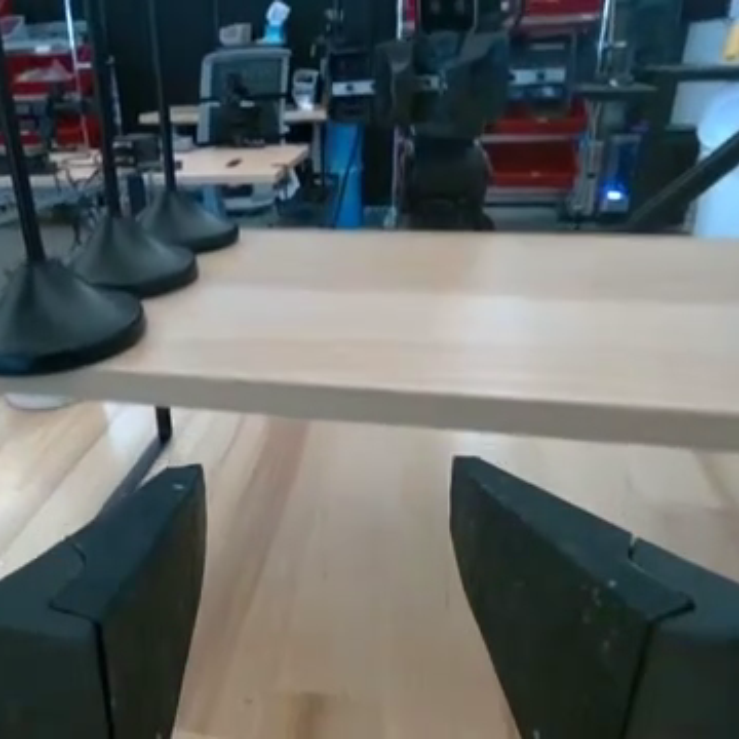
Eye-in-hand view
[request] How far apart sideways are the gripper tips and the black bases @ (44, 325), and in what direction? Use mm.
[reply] left by 85
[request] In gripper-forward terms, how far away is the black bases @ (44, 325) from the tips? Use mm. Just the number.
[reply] 113
